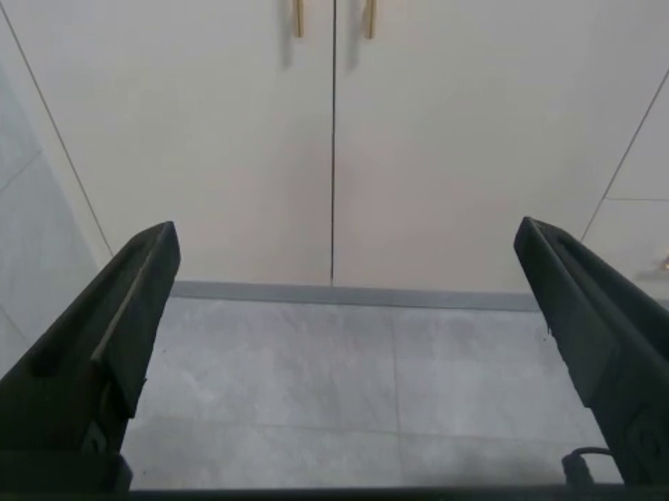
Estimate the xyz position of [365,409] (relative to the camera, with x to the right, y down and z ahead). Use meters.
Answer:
(0.057, 0.293, 0.837)

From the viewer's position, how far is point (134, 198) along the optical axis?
0.74 metres

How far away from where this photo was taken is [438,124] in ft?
2.11

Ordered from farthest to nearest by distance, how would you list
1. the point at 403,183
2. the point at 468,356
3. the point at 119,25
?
the point at 468,356
the point at 403,183
the point at 119,25

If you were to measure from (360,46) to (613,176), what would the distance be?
436 millimetres

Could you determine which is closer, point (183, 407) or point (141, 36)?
point (141, 36)

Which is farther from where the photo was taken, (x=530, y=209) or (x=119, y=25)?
(x=530, y=209)

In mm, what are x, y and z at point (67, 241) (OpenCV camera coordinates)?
(-454, -16, 751)

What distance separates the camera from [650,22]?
54.6 centimetres

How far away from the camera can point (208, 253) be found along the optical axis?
838mm

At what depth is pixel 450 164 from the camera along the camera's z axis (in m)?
0.69

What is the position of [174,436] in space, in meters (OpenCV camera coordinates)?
(-0.283, 0.329, 0.786)

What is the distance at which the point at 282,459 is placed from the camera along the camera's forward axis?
76.0cm

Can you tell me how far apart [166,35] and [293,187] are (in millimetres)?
276

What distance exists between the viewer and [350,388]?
2.853ft

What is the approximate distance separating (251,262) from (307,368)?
24.1 cm

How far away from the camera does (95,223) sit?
786 mm

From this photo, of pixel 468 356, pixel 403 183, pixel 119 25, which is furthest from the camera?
pixel 468 356

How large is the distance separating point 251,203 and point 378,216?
21.2cm

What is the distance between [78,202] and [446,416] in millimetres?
746

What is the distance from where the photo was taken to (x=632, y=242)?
2.630 ft

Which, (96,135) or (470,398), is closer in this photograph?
(96,135)

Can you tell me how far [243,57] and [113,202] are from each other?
1.151 feet
